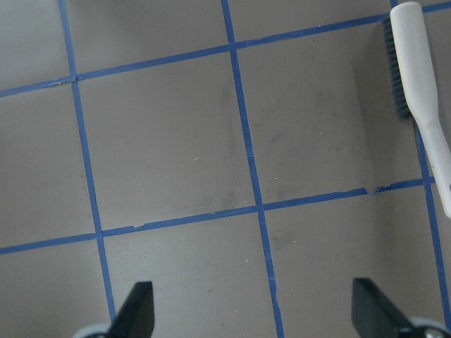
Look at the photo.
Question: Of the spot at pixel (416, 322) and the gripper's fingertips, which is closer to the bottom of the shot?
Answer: The spot at pixel (416, 322).

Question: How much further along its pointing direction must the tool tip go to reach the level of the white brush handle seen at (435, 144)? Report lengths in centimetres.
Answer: 25.0 centimetres.

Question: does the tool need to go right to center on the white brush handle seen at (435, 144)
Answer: Yes.

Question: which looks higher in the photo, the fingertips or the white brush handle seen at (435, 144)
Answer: The white brush handle seen at (435, 144).

